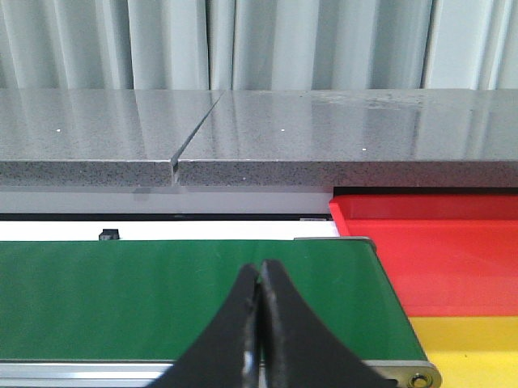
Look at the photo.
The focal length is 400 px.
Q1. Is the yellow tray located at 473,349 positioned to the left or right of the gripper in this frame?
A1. right

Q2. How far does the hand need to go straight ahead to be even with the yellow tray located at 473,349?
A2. 6.9 inches

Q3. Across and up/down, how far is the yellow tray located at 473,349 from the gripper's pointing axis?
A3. 7.2 inches right / 7.2 inches down

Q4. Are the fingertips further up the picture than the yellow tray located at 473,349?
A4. yes

